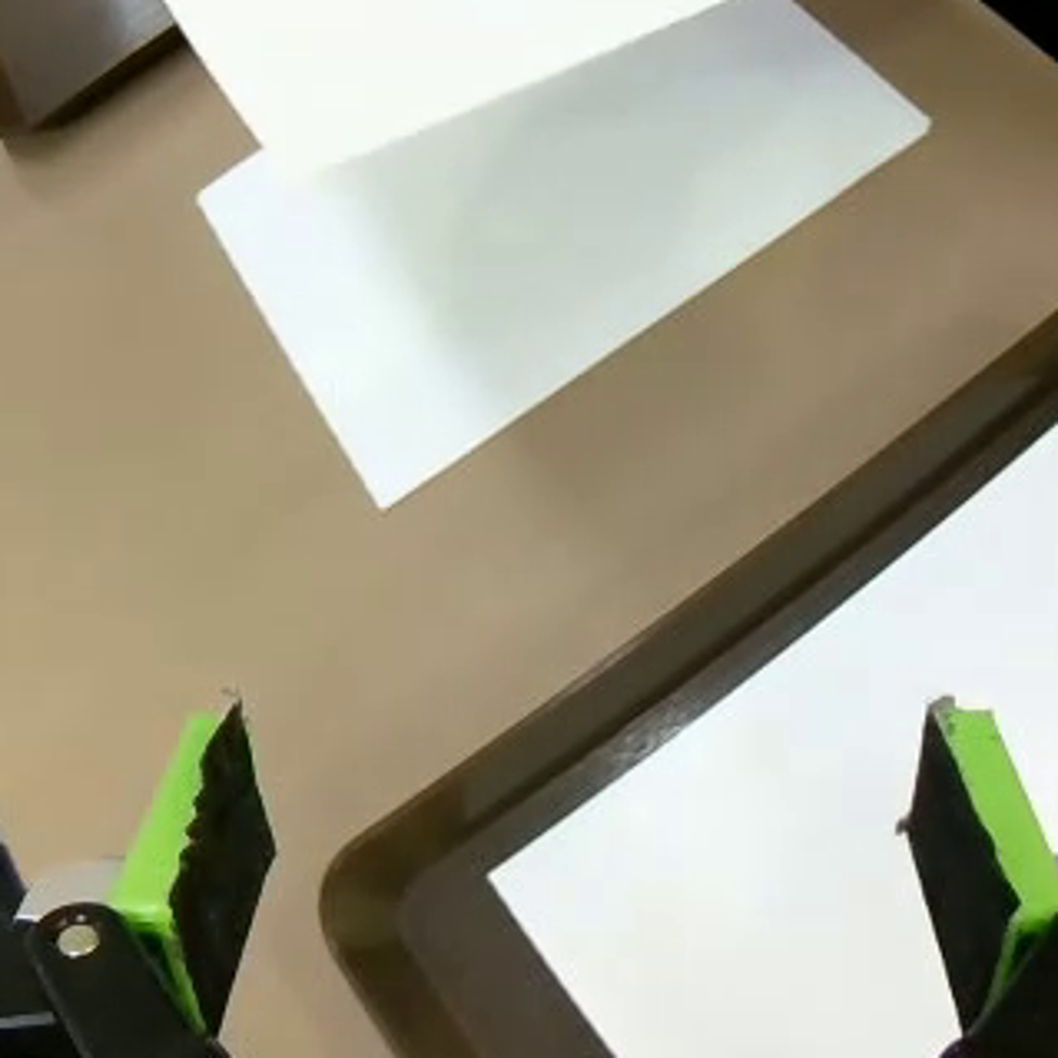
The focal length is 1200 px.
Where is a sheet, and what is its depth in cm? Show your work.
Location: (439, 280)
Edge pixels: (286, 354), (802, 9)
Size in pixels = √((802 - 286)² + (354 - 9)²) = 621 px
Real size ≈ 29.7 cm
Distance from the camera = focal length · real size / size in pixels = 1200 · 29.7 / 621 = 57.4 cm
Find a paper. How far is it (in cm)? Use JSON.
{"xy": [721, 910], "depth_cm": 39.6}
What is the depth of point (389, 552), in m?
0.487
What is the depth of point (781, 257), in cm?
50.7
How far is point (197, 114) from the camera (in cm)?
61.4
